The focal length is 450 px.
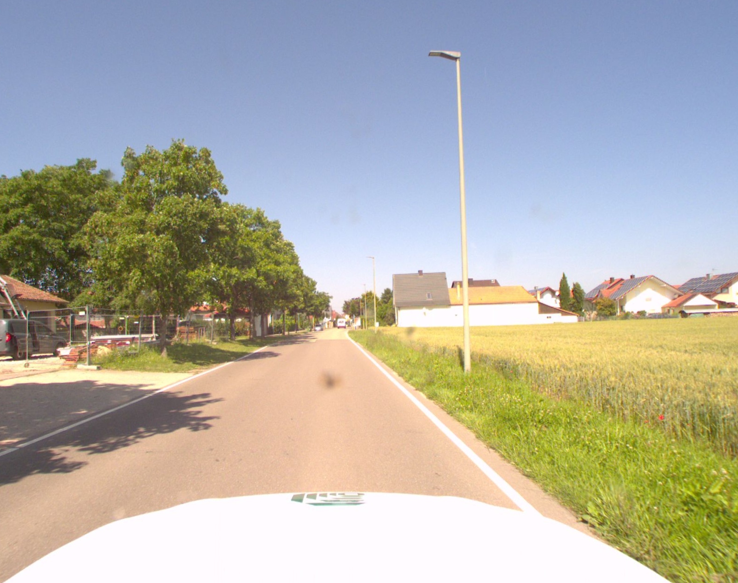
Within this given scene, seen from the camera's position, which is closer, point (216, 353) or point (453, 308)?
point (216, 353)

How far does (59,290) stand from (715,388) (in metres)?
43.6

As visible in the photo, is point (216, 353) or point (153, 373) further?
point (216, 353)

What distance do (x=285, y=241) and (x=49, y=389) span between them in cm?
3612

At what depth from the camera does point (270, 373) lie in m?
13.6

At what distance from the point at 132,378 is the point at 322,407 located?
7.18 meters

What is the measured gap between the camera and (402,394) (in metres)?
9.16

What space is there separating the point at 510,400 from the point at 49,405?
841 cm

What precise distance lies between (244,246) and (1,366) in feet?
48.5

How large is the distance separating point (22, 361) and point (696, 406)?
22614 mm

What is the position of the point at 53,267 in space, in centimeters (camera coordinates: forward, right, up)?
(3752, -2814, 216)

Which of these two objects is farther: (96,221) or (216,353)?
(216,353)

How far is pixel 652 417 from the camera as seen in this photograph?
20.3ft

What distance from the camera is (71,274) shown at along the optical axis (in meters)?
38.4

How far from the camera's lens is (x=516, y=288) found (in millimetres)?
81716

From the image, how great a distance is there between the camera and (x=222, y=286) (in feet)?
99.3

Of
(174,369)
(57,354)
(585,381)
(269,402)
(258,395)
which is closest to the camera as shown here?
(585,381)

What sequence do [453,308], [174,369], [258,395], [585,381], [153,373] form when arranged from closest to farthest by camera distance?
[585,381]
[258,395]
[153,373]
[174,369]
[453,308]

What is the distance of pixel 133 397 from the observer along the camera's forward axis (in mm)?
9195

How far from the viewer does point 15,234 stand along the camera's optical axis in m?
32.5

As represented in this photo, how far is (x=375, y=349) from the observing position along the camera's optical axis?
70.7 feet

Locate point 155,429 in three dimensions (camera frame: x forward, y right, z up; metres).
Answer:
(6.24, -3.17, -2.01)

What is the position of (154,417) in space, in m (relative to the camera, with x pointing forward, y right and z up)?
(7.12, -3.62, -2.08)
